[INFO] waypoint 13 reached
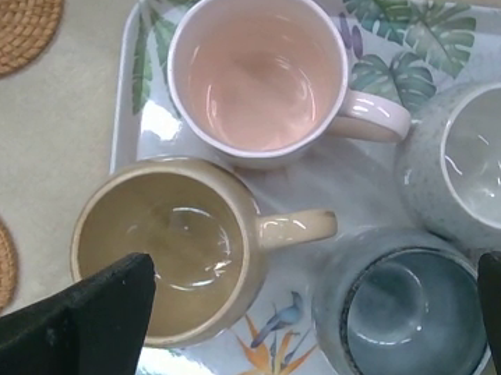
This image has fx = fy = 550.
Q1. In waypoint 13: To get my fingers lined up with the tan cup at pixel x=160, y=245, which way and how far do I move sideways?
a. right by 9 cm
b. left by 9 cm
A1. b.

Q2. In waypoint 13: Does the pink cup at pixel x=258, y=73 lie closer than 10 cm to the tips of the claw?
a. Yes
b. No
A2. b.

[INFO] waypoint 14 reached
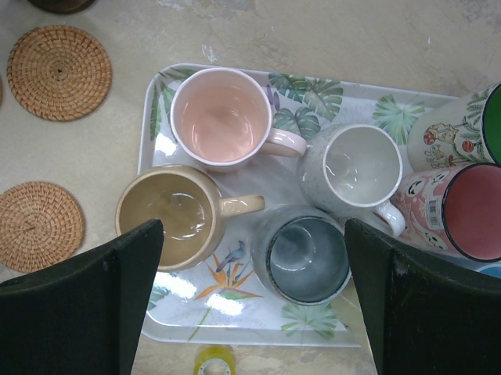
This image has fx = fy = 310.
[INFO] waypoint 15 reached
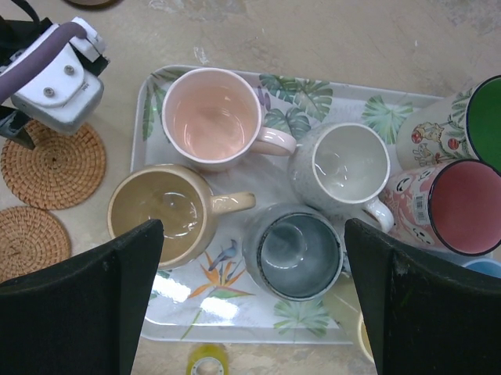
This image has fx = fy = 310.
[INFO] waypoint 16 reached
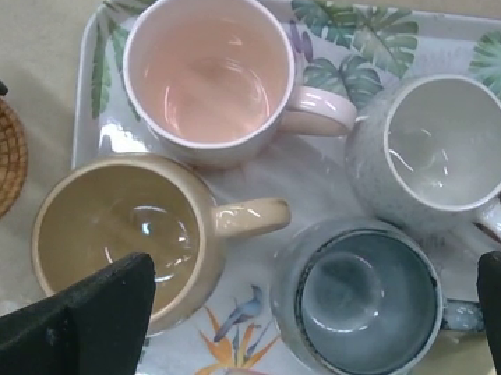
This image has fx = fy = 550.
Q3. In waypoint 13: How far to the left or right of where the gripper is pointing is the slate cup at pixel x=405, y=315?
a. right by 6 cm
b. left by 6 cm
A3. a.

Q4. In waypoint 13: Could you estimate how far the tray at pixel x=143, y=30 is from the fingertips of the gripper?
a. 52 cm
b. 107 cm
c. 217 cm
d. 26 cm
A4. d.

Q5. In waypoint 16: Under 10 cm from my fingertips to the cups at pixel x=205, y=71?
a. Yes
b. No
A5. b.

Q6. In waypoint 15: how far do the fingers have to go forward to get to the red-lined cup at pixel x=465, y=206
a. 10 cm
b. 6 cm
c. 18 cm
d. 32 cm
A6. a.

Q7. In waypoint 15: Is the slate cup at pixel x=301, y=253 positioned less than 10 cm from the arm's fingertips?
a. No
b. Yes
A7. a.

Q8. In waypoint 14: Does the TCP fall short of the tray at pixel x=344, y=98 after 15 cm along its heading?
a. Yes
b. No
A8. a.

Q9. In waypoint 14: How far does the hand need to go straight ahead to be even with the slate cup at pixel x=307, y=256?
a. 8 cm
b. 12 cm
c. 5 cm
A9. a.

